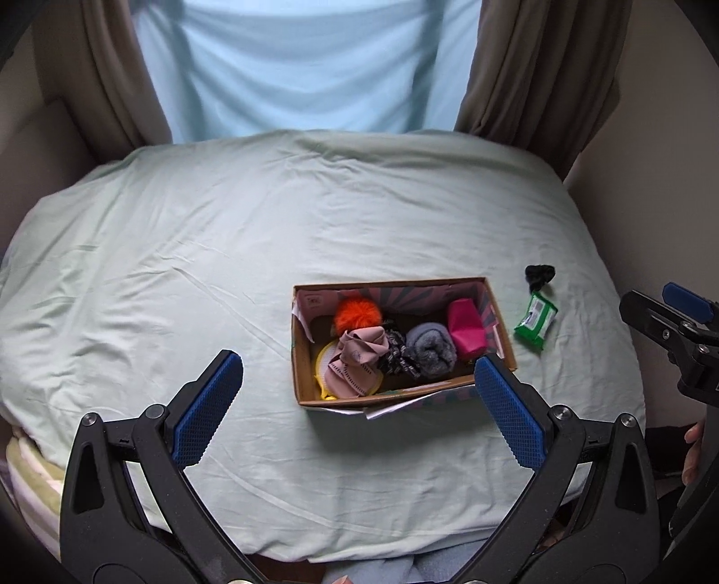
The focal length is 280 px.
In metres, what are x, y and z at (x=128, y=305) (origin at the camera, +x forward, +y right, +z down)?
(0.450, -0.507, 0.063)

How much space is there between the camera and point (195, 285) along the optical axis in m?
0.490

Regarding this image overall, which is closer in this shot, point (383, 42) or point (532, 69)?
point (532, 69)

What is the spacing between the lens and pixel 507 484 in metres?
0.317

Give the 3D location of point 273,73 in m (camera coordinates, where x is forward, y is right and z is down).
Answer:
(0.768, -0.307, -0.734)

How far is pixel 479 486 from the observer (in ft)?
1.050

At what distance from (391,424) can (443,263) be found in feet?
1.088

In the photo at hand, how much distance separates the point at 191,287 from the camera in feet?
1.596

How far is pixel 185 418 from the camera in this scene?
6.5cm

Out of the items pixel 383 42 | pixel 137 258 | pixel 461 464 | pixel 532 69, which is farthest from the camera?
pixel 383 42

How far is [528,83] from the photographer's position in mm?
617

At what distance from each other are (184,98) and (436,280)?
3.785 feet

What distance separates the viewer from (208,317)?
1.502 ft

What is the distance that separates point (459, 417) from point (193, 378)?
45.5cm

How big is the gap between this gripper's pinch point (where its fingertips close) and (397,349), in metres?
0.288

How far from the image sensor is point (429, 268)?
54.7 cm

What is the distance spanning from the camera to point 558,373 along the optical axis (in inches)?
16.78

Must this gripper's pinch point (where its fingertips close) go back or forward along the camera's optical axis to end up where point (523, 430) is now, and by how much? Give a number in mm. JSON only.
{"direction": "back", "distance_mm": 64}

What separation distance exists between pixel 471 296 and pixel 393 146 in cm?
48.2

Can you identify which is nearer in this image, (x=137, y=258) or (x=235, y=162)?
(x=137, y=258)

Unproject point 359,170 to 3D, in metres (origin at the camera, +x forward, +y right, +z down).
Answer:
(0.684, 0.001, -0.276)

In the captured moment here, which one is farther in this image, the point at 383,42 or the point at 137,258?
the point at 383,42

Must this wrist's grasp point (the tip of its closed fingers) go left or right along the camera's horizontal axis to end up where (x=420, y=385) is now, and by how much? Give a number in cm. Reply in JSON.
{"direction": "right", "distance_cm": 10.0}

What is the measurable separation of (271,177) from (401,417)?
24.58 inches

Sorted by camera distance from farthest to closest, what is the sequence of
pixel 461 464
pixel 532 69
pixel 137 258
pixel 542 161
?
pixel 542 161, pixel 532 69, pixel 137 258, pixel 461 464

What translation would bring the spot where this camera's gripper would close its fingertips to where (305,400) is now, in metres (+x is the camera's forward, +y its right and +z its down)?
(0.200, -0.069, 0.127)

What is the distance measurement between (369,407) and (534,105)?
106.4 centimetres
